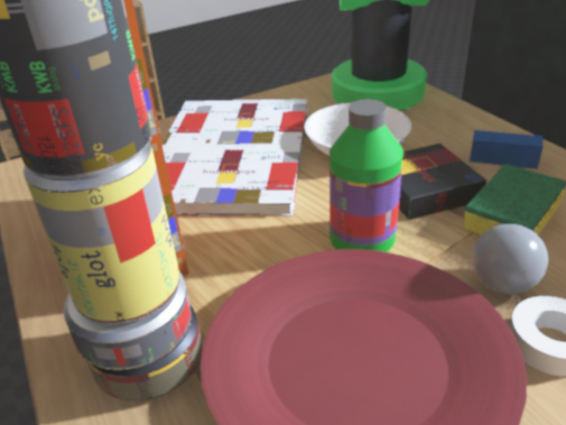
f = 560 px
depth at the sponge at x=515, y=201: 522 mm
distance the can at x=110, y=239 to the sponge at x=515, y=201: 375 mm
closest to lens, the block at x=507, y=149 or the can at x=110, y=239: the can
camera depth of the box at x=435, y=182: 557 mm
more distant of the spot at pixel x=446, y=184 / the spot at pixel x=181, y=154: the spot at pixel x=181, y=154
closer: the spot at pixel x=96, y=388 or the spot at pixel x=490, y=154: the spot at pixel x=96, y=388
